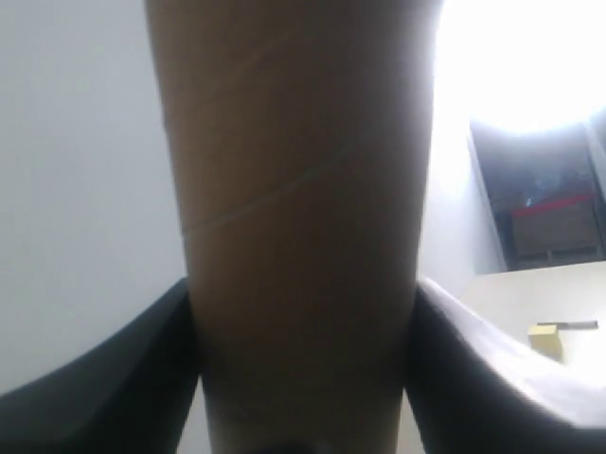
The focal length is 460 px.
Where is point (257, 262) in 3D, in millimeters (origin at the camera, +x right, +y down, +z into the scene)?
(-9, 11, 93)

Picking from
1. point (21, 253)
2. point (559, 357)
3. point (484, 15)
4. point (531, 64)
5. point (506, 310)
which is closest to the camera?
point (21, 253)

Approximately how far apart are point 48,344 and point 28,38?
0.362m

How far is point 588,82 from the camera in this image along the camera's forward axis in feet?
8.336

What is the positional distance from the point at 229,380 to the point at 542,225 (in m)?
3.406

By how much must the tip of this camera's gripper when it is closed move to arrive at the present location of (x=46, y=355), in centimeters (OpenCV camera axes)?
(-27.9, 13.1, 39.4)

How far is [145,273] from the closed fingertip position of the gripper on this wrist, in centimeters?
55.9

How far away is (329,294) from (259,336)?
0.69 inches

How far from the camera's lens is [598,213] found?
2925mm

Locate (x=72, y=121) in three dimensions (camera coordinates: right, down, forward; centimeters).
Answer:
(-28.8, -10.6, 59.1)

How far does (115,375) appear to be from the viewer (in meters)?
0.079

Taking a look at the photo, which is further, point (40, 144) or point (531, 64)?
point (531, 64)

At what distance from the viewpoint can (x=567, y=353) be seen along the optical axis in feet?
3.580

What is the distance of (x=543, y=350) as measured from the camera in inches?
43.66

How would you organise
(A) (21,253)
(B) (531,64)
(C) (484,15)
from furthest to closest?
1. (B) (531,64)
2. (C) (484,15)
3. (A) (21,253)

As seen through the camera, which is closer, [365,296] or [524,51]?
[365,296]

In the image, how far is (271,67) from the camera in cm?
8.1

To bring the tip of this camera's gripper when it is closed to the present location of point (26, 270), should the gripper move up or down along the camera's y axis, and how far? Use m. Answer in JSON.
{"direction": "down", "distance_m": 0.039}

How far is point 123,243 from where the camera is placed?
616 millimetres

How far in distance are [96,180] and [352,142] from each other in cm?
58.3

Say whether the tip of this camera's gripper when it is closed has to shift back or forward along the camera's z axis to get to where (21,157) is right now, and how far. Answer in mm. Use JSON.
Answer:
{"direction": "forward", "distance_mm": 414}

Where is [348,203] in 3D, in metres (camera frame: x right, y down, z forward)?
(0.009, 0.000, 0.090)

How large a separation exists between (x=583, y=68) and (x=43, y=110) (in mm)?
2700

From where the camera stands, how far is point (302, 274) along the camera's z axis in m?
0.093

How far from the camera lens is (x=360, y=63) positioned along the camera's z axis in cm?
8.3

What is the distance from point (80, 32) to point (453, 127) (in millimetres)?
1811

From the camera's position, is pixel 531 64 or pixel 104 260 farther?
pixel 531 64
